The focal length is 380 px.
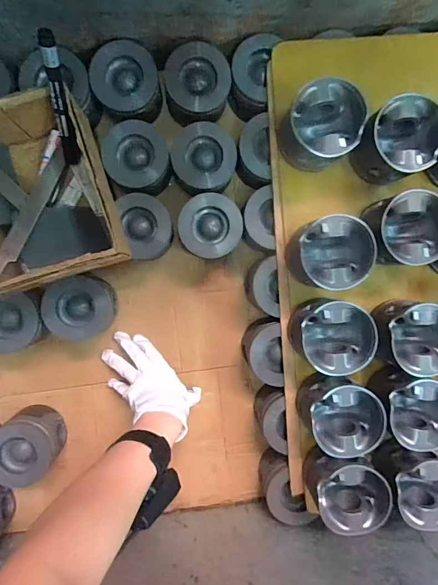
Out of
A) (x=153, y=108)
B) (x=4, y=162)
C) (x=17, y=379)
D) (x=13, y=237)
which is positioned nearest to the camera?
(x=13, y=237)

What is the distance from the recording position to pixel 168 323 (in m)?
0.597

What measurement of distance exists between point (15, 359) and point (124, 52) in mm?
474

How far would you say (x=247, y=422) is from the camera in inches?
24.54

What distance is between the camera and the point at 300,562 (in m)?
0.487

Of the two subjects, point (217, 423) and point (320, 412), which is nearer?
point (320, 412)

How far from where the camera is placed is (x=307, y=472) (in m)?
0.532

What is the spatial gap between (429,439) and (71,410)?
0.509 meters

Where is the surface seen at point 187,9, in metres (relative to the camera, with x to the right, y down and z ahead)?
(-0.039, -0.349, 0.465)

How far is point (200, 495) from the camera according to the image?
61.2cm

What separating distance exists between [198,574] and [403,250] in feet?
1.583

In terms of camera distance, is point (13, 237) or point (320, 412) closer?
point (13, 237)

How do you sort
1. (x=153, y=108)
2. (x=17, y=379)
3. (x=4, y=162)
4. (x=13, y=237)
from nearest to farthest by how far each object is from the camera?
1. (x=13, y=237)
2. (x=4, y=162)
3. (x=153, y=108)
4. (x=17, y=379)

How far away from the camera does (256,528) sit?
0.558 m

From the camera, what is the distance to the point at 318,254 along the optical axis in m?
0.486

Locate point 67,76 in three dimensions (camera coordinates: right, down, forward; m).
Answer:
(-0.203, -0.288, 0.504)

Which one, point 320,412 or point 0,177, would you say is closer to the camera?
point 0,177

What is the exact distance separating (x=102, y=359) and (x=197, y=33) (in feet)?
1.564

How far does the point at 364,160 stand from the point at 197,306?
31.5 cm

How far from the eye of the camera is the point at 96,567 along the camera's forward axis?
29.5cm

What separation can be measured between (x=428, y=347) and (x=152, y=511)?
0.384 m

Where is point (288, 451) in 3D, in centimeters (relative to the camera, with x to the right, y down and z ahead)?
(9.8, 22.6, 53.6)

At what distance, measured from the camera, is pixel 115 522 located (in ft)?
1.076
